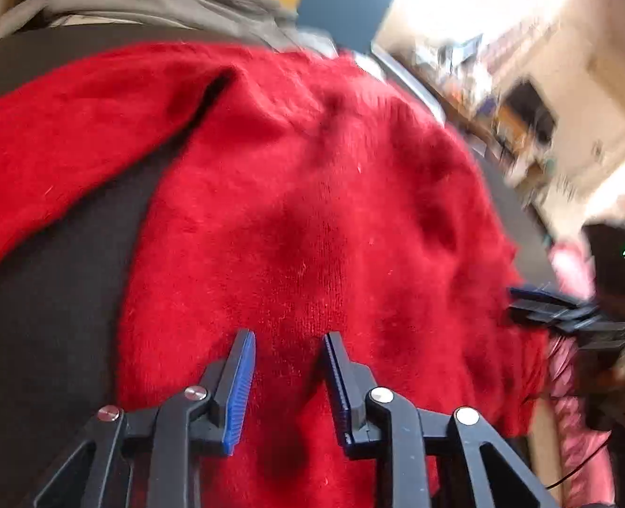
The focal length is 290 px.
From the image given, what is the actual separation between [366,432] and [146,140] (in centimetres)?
19.2

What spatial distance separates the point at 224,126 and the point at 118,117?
0.257 feet

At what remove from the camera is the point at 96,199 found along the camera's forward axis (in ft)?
0.422

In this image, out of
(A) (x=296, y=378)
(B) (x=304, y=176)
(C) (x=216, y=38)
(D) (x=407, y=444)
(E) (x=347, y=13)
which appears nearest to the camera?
(D) (x=407, y=444)

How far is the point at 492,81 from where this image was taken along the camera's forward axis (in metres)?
1.296

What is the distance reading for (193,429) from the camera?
61 millimetres

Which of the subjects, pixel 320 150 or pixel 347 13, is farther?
pixel 347 13

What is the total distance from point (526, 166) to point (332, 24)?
209.3 cm

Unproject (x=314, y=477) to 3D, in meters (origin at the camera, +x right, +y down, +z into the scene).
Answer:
(0.003, 0.089, 0.091)

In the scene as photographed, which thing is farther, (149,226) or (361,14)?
(361,14)

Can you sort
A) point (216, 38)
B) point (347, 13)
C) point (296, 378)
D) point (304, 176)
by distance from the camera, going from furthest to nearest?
point (347, 13) → point (216, 38) → point (304, 176) → point (296, 378)

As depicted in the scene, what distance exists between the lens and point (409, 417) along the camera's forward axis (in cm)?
6.6

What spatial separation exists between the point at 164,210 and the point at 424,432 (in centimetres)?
13.8

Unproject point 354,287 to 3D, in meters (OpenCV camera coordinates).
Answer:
(0.019, 0.015, 0.129)

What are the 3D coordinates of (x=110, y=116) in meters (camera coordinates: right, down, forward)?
(-0.136, -0.097, 0.146)

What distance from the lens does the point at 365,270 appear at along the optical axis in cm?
14.8

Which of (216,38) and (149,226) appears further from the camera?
(216,38)

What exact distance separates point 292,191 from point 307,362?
85mm

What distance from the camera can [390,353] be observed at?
14.4 centimetres

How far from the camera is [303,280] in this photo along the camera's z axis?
12.4cm

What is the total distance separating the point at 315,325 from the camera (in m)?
0.116

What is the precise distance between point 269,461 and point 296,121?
0.202m

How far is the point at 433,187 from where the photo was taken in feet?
0.742
